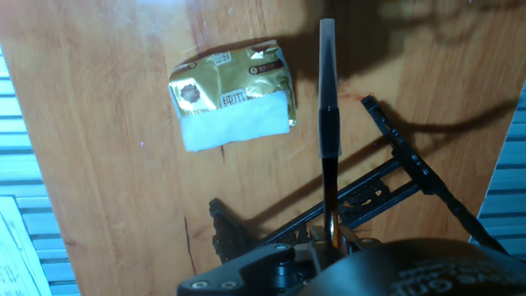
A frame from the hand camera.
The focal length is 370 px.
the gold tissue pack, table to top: 0.064 m
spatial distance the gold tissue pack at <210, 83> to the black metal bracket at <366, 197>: 0.207 m
